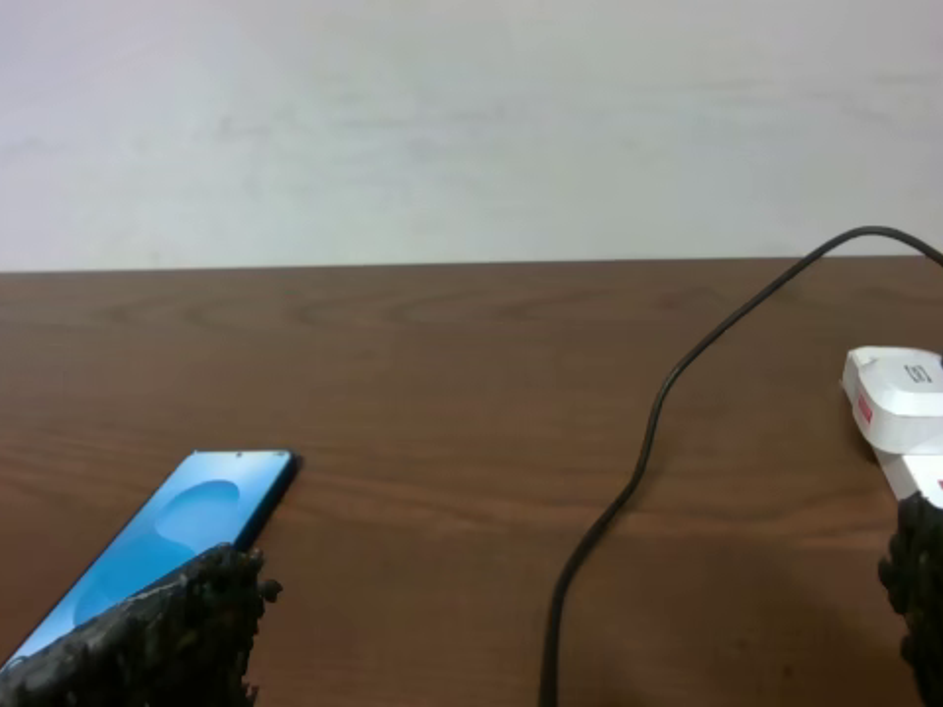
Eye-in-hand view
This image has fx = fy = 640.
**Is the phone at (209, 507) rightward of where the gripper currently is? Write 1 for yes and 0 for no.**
0

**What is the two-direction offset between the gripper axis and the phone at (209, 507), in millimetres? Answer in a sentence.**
In the gripper frame, pointing the fingers straight at the phone at (209, 507) calls for a shift of 185 millimetres left and 150 millimetres down.

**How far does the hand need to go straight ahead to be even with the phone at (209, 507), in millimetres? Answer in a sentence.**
Along the tool axis, the phone at (209, 507) sits beyond the tool tip by 205 millimetres.

